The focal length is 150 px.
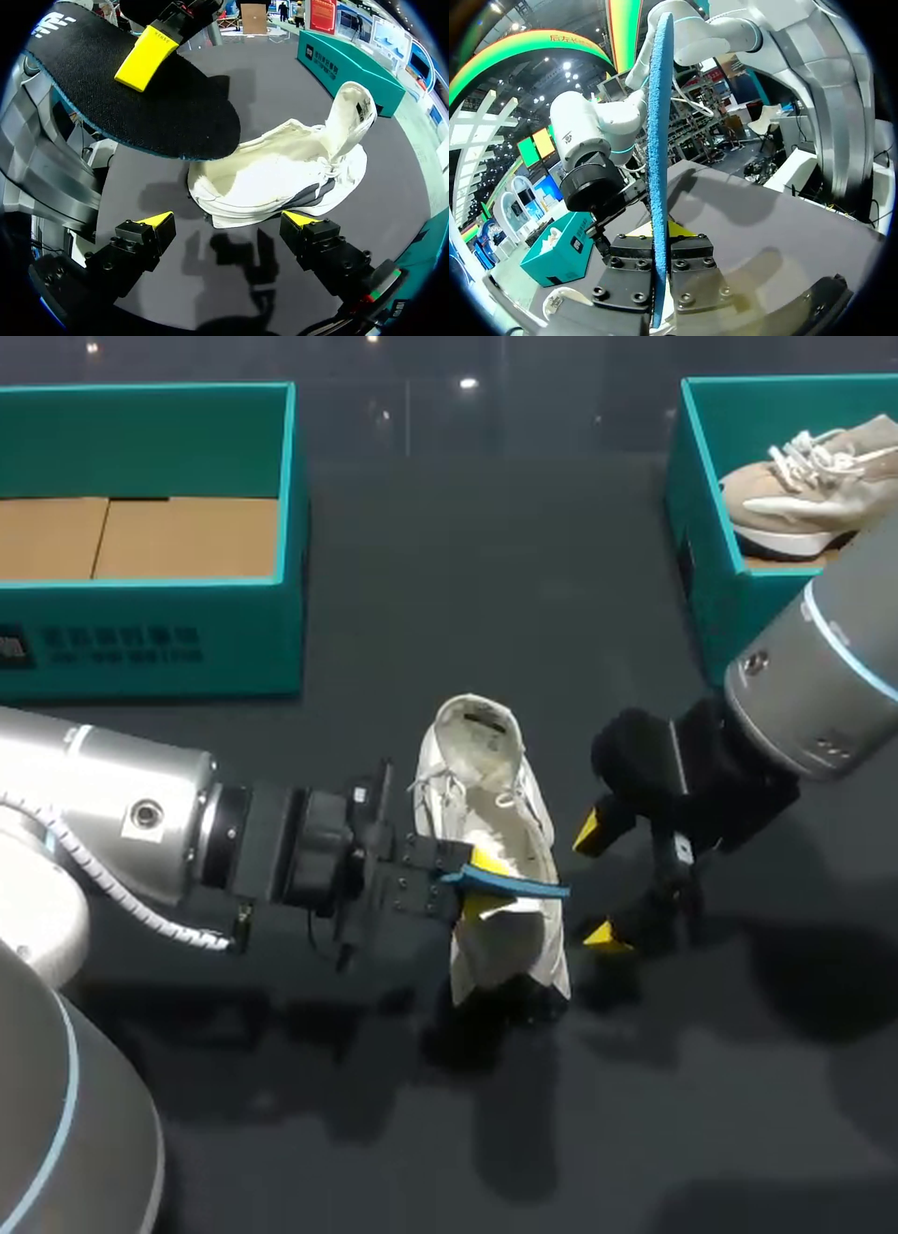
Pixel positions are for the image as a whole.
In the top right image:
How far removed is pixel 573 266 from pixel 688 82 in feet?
9.816

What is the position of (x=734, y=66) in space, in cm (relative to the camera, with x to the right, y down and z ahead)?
(241.4, -371.6, 410.8)

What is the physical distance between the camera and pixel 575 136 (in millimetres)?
198

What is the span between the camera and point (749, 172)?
1.573 metres

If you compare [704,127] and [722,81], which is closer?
[704,127]

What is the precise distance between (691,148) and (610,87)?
175.2 cm

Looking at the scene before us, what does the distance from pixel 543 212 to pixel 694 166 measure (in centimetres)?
631.8

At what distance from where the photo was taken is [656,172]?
6.5cm

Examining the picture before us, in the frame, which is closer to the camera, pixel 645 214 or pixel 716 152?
pixel 645 214

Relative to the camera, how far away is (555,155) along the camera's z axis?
17.824 feet

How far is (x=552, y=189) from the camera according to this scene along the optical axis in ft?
17.013

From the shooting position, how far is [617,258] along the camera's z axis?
66 mm

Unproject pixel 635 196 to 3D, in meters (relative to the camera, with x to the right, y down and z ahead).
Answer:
(-0.046, 0.041, 0.201)

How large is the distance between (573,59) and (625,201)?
587.5 cm

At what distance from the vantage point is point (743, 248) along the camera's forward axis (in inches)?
9.07

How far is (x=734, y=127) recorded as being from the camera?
2.824 metres

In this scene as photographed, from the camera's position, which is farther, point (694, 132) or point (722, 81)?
point (722, 81)
